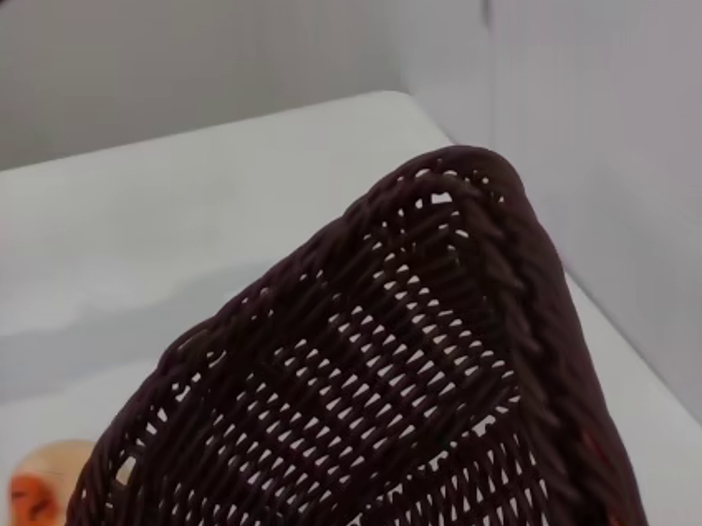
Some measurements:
> Check: the surface at (654, 71) nearer than 200 mm to camera? Reply YES or NO.
NO
> Camera-to-surface at (93, 57) range? I need it in mm.
1026
> So is the egg yolk pastry located at (40, 502) further from the camera than 200 mm, would you say? Reply YES or NO.
YES
> What depth would a depth sensor at the camera report for the surface at (454, 53)? I need it in mm.
647
> quick check: the surface at (32, 202) or the surface at (177, 57) closer to cam?
surface at (32, 202)
